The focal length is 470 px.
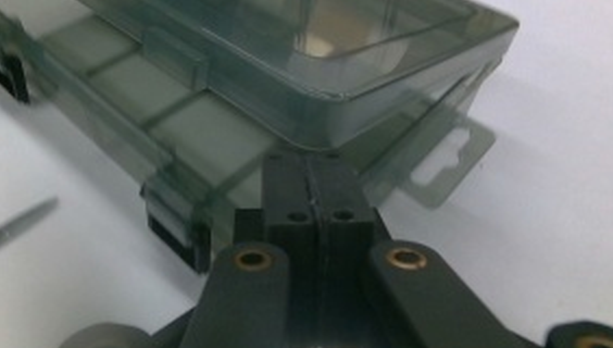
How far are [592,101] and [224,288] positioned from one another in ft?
0.747

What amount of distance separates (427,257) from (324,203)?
19mm

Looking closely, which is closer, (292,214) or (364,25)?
(292,214)

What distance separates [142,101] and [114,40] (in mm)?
51

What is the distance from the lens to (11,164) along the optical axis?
17.7 centimetres

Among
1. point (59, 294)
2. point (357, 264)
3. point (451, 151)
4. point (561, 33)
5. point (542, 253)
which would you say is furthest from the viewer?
point (561, 33)

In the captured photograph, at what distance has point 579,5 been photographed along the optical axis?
0.956ft

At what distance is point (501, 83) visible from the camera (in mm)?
237

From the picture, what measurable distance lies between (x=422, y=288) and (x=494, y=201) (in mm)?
136

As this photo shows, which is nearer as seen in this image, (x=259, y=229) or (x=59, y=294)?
(x=259, y=229)

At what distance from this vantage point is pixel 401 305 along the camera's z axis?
62 mm

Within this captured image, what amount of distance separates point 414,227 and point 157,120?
0.114 meters

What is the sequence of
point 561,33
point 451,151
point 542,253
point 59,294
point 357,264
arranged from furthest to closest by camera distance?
point 561,33 → point 451,151 → point 542,253 → point 59,294 → point 357,264

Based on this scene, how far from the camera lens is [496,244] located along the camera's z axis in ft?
0.577

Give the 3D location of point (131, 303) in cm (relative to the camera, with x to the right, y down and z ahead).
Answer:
(-5.6, 4.1, 14.7)

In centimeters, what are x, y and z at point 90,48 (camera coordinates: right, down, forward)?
(-11.0, -6.3, 22.7)

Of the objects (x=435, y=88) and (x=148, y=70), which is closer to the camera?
(x=435, y=88)

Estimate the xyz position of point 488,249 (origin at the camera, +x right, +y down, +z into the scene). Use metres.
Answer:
(0.063, 0.026, 0.175)

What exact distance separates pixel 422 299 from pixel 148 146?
0.104 metres

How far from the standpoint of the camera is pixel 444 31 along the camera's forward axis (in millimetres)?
196

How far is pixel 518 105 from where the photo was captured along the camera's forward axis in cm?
22.7

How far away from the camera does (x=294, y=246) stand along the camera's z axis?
78mm

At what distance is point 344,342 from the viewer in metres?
0.081
